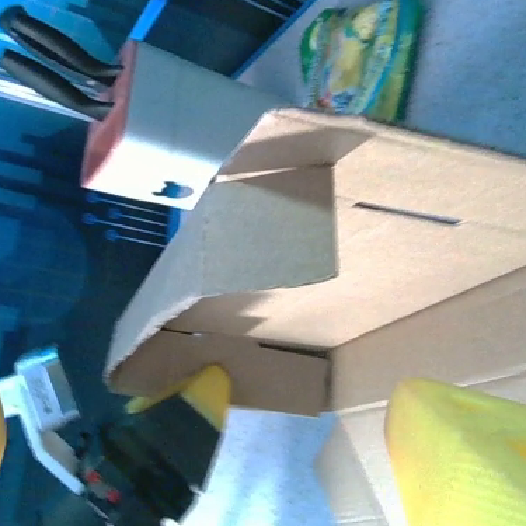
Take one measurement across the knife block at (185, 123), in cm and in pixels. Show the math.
Real size ≈ 14.8 cm
Endpoints: (154, 202), (207, 71)
Size in pixels = √((207 - 154)² + (202 - 71)²) = 141 px
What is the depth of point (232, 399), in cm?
34.3
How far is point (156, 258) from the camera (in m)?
0.89
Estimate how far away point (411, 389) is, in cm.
8.5
